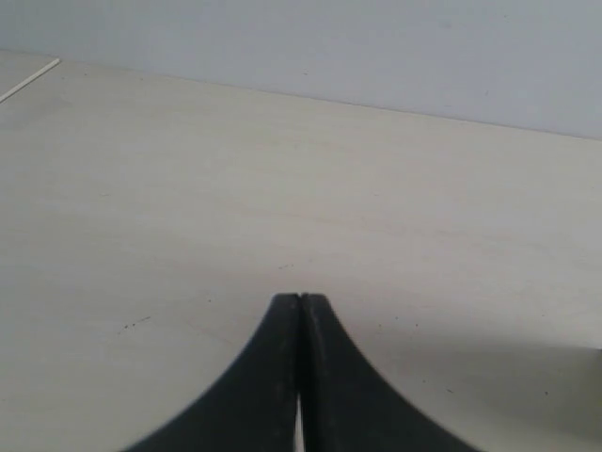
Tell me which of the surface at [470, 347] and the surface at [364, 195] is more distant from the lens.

surface at [364, 195]

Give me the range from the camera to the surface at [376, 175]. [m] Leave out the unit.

0.518

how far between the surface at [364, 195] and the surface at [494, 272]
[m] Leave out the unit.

0.145

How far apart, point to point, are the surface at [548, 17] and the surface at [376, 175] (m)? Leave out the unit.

0.309

